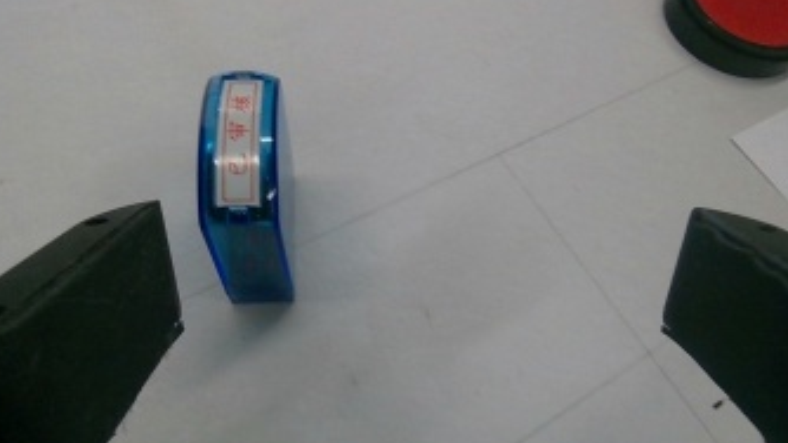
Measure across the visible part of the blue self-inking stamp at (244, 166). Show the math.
Actual span: about 6.7 cm
Opposite edges: (242, 71), (247, 302)
Span in pixels = sqrt((247 - 242)^2 + (302 - 71)^2) = 231 px
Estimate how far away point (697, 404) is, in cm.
16.7
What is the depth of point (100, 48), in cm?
19.7
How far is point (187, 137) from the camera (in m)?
0.185
